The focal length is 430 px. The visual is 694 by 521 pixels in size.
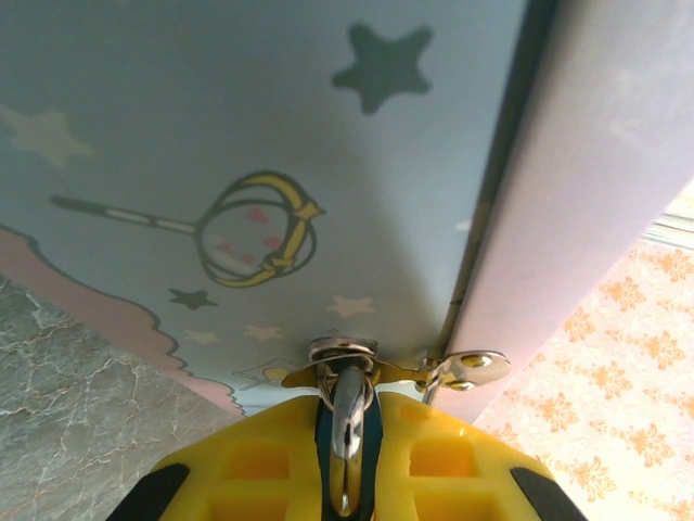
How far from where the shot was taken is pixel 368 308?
67mm

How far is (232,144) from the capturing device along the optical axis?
1.65 inches

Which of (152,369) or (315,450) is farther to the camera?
(152,369)

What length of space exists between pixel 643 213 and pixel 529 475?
0.130 ft

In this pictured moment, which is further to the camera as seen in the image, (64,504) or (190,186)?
(64,504)

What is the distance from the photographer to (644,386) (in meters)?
0.624

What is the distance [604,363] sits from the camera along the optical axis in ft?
2.119

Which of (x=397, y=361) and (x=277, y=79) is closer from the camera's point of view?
(x=277, y=79)

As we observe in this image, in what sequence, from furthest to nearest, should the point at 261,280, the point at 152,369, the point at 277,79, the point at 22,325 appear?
the point at 152,369, the point at 22,325, the point at 261,280, the point at 277,79

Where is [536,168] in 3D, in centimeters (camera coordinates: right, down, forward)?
(2.0, -0.9, 4.3)

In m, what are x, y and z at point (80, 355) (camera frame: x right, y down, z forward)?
(-0.080, 0.029, 0.129)

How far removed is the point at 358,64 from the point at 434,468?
6.3 centimetres

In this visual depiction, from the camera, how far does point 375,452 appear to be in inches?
2.67

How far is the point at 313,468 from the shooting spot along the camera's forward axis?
2.45 inches

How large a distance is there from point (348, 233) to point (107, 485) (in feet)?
0.535

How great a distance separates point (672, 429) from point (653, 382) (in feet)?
0.211

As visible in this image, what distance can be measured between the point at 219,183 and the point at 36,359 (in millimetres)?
105

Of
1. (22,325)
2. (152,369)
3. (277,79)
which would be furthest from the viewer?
(152,369)

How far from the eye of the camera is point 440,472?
0.233 ft

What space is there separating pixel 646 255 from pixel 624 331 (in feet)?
0.455

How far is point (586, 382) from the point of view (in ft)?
2.100

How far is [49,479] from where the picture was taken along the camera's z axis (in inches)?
5.18

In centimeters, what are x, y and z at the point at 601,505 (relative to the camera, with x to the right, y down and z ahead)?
(35.6, 33.4, 57.9)
